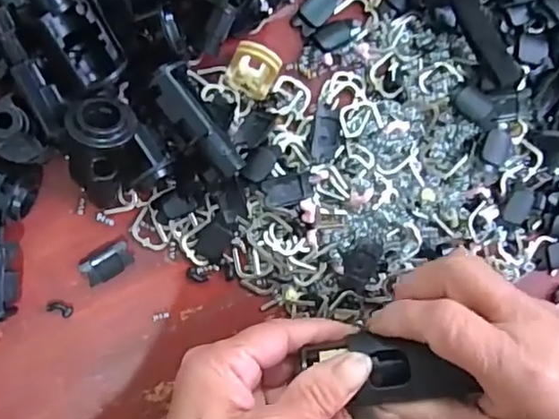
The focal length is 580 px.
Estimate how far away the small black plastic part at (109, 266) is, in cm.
27.4
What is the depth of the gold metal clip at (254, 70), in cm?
26.1
